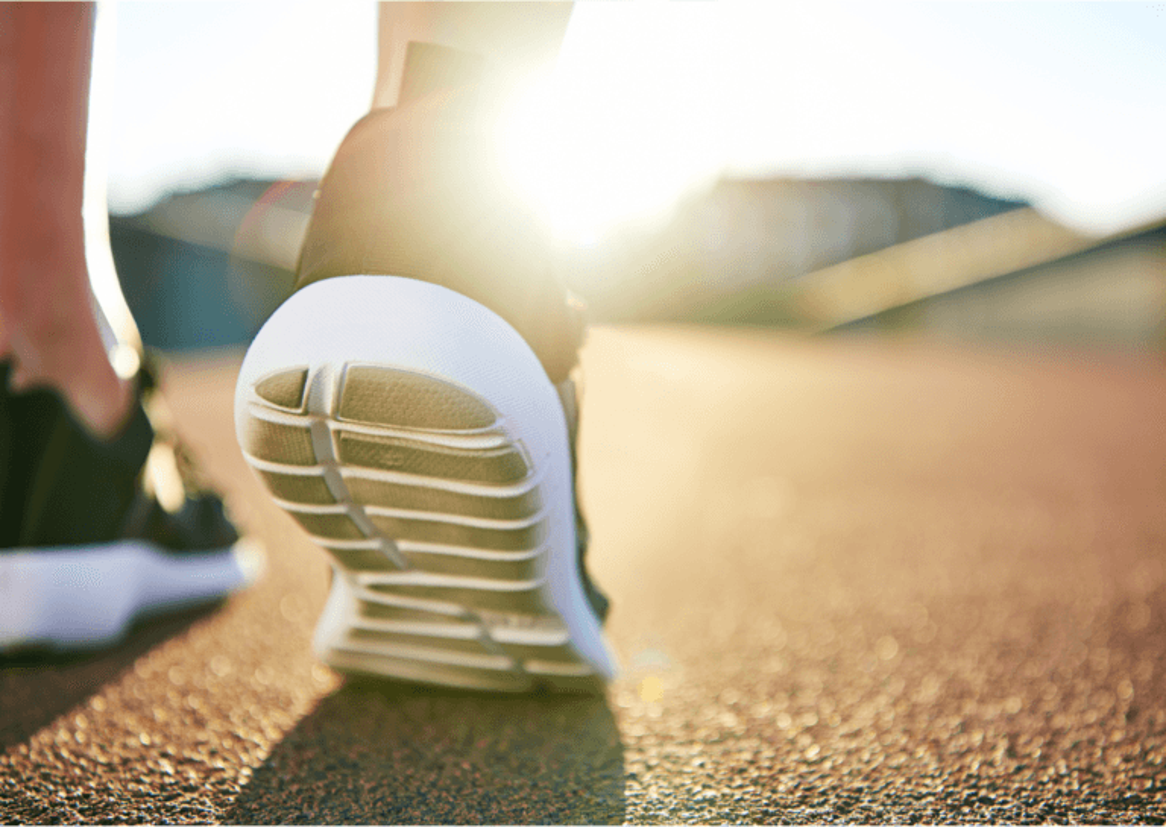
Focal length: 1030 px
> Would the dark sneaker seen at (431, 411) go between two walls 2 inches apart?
no
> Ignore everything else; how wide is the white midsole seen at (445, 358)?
3.7 inches
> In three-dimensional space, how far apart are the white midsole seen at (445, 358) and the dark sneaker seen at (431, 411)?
0.6 inches
